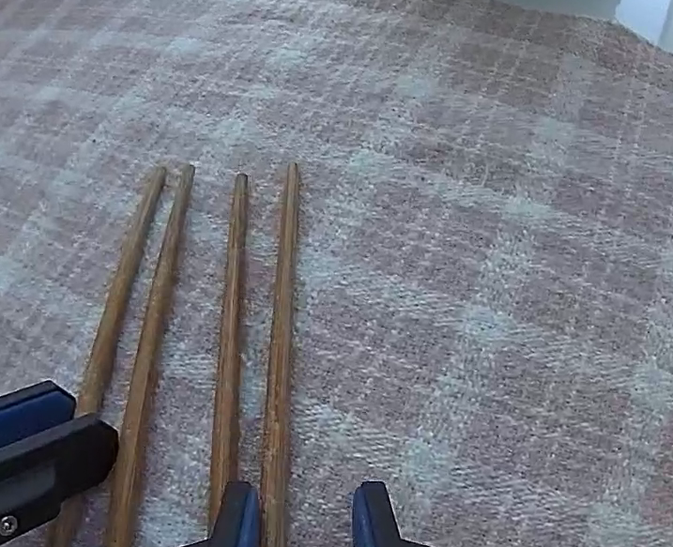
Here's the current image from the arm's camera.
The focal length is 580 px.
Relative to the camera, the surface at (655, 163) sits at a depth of 164 mm.
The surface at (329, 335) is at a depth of 145 mm.
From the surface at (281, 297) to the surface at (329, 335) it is 17 mm.
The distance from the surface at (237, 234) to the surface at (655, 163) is 133 mm.
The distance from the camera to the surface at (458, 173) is 168 mm.
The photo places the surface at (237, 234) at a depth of 163 mm.
